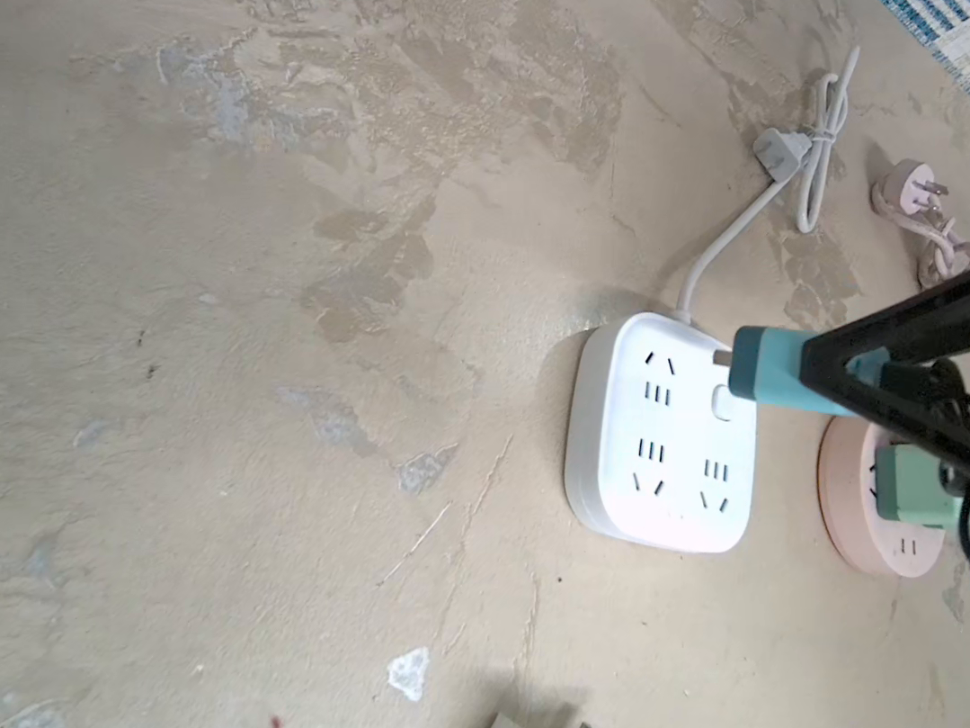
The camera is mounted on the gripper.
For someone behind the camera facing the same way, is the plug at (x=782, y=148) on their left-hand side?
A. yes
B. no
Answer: B. no
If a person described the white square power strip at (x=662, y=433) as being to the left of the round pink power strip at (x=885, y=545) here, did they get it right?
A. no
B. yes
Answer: B. yes
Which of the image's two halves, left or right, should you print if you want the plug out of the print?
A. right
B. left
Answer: B. left
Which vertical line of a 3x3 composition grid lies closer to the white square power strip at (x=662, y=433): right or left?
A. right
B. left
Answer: A. right
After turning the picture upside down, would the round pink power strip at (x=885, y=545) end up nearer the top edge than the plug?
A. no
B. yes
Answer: B. yes
